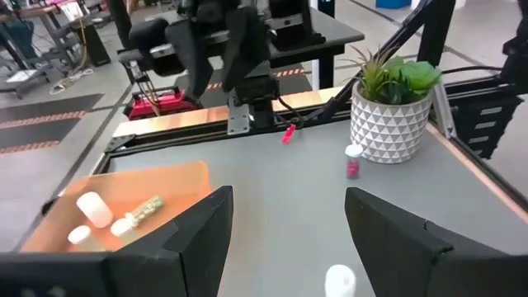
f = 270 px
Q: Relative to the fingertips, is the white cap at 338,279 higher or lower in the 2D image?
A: Lower.
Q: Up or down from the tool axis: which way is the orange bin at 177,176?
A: Down.
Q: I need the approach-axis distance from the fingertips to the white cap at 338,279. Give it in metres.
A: Approx. 0.127 m.
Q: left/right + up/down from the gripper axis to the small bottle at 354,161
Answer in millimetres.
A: Right: 139 mm, down: 116 mm.
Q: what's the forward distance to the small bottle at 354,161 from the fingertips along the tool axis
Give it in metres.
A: Approx. 0.326 m.
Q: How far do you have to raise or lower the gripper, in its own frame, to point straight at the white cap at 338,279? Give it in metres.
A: Down: 0.173 m.
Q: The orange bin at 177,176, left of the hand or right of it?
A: Left.
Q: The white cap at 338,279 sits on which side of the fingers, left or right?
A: Right.
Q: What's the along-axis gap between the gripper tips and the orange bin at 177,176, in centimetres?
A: Approx. 33.9 cm.
